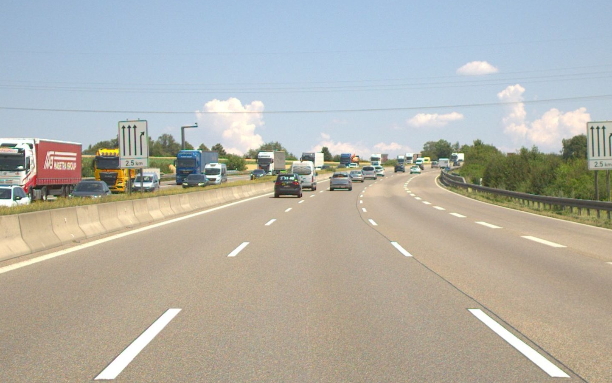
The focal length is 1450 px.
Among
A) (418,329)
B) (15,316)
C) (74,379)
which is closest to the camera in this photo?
(74,379)

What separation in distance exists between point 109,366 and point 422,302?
23.4 feet

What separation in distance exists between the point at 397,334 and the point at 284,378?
11.5 feet

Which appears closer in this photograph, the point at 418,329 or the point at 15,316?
the point at 418,329

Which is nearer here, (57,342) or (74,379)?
(74,379)

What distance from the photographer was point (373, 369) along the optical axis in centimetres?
1193

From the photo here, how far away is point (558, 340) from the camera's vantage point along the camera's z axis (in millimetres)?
14216

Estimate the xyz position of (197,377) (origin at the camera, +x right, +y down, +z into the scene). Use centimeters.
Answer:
(-86, 146, 1150)

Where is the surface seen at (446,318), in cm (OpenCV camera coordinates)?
(158, 142, 1639)

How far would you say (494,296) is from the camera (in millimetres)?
19375

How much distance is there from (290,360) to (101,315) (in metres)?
4.40

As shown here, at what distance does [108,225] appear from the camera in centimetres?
3871

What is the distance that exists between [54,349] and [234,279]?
9.30 meters

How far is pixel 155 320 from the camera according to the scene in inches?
629

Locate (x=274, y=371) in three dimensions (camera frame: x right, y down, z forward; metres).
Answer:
(-0.26, 1.45, 11.78)

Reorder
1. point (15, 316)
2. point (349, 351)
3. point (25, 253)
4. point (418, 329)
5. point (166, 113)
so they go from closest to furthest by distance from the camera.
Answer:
point (349, 351)
point (418, 329)
point (15, 316)
point (25, 253)
point (166, 113)

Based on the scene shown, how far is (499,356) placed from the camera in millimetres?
12837

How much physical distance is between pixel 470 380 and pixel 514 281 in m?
11.3

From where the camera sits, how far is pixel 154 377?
37.4ft

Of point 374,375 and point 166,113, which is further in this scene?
point 166,113

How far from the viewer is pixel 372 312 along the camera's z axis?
17006mm

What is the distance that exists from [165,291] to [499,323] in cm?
551

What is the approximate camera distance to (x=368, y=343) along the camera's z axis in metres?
13.9
